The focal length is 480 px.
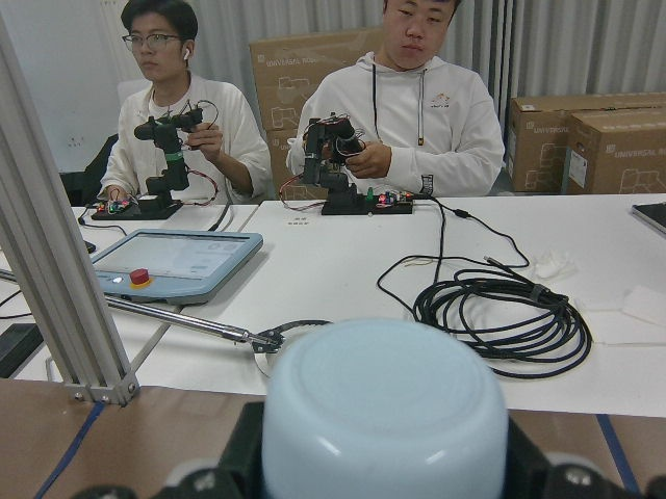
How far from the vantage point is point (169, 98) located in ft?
4.533

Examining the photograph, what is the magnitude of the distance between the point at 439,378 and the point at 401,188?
3.734 ft

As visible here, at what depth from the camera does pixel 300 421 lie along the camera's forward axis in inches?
4.08

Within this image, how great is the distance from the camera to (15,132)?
1.184ft

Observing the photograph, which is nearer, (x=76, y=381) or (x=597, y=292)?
(x=76, y=381)

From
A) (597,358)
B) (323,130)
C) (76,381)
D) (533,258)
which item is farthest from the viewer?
(323,130)

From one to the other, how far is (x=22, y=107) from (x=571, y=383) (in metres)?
0.614

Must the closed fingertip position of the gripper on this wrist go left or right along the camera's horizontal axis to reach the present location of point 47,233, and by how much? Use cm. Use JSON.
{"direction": "left", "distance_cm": 24.9}

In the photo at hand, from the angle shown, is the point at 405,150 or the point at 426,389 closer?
the point at 426,389

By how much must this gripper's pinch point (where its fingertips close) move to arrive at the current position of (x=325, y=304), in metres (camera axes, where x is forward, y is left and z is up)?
(0.595, 0.027, -0.028)

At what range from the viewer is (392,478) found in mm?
93

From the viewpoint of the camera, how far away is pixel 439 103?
129.0 cm

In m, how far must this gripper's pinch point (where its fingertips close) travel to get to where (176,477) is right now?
0.325

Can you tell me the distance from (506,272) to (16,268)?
0.650 meters

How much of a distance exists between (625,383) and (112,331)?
56.6 cm

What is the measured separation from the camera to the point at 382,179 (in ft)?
4.016

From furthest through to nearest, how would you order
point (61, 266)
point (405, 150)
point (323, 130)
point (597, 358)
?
1. point (405, 150)
2. point (323, 130)
3. point (597, 358)
4. point (61, 266)

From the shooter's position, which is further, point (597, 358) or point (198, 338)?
point (198, 338)

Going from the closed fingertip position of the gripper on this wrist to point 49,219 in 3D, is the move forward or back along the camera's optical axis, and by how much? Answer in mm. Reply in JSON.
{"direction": "forward", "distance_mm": 233}

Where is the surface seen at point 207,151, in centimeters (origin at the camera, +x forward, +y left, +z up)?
(123.3, 32.5, 25.1)

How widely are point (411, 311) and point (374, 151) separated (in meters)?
0.561

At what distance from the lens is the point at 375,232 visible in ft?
3.156

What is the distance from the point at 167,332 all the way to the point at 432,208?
1.946ft

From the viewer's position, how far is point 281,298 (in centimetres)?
77.6

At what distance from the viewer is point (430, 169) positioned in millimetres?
1220

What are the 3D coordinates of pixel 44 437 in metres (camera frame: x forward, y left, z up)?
(0.463, 0.280, -0.181)

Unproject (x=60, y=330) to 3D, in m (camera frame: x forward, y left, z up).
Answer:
(0.450, 0.256, -0.075)
